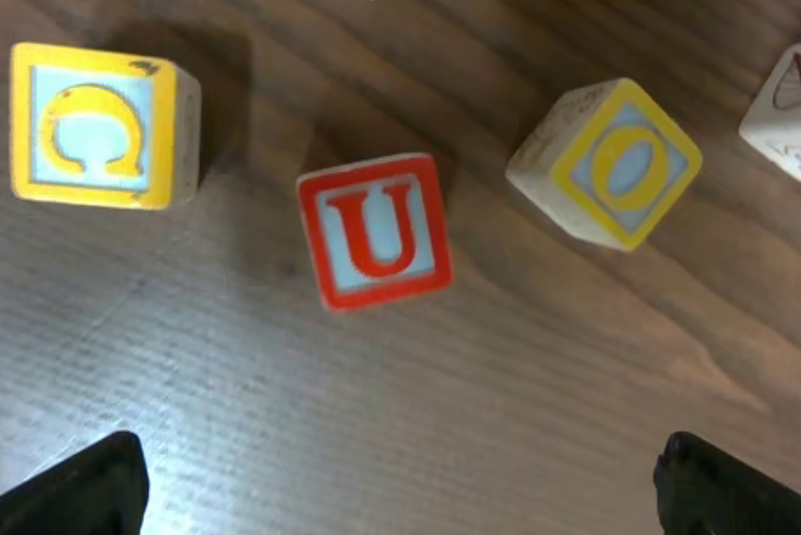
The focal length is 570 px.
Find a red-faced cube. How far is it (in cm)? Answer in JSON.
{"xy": [370, 202], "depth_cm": 12.2}
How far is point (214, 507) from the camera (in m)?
0.162
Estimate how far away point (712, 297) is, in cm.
17.5
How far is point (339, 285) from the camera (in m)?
0.123
